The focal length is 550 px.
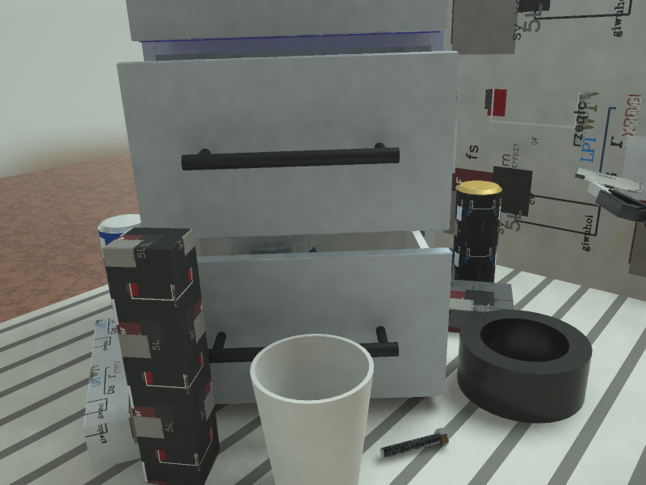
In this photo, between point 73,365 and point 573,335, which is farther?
point 73,365

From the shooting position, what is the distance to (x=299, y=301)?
1.450 ft

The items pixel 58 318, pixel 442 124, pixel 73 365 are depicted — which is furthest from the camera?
pixel 58 318

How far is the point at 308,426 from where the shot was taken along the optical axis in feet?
1.08

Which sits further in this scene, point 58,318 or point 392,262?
point 58,318

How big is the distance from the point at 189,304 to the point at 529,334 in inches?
13.17

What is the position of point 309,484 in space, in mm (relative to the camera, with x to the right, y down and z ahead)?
(-9, 155, 351)

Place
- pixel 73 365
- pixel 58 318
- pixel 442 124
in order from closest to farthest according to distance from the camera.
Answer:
pixel 442 124
pixel 73 365
pixel 58 318

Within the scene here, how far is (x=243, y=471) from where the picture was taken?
417 mm

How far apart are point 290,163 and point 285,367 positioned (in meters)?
0.14

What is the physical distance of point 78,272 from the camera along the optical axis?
2544 mm

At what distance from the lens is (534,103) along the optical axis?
2.880ft

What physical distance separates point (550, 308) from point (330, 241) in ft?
0.91

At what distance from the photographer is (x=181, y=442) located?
1.277 ft

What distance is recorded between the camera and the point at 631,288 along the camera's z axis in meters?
0.86

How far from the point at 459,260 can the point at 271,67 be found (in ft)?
1.27

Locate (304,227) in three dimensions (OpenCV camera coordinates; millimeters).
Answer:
(-15, -12, 433)

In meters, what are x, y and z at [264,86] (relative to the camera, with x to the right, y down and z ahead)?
(-0.042, -0.112, 0.395)

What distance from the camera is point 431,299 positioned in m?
0.44

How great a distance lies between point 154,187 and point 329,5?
19.2cm

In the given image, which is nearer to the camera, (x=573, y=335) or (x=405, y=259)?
(x=405, y=259)

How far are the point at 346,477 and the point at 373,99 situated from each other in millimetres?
262

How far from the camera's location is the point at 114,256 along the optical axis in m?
0.34
